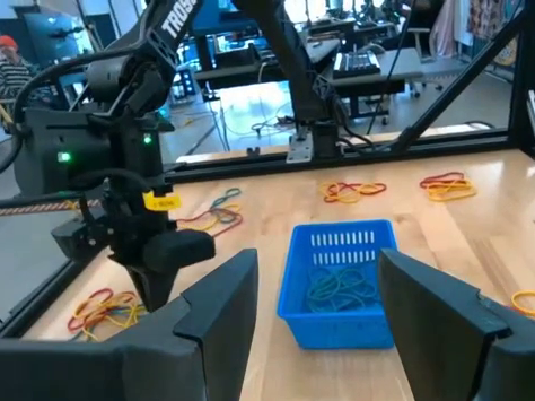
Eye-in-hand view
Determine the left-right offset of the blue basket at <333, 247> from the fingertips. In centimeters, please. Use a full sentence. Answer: The arm's lateral step to align the jaws with the blue basket at <333, 247> is 4.4 cm to the right.
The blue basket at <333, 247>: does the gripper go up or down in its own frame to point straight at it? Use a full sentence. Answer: In the tool frame, pointing straight at the blue basket at <333, 247> requires the gripper to move down.
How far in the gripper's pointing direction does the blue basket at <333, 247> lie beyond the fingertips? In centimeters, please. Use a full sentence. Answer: Ignoring sideways offset, the blue basket at <333, 247> is ahead of the fingertips along the approach axis by 30.2 cm.
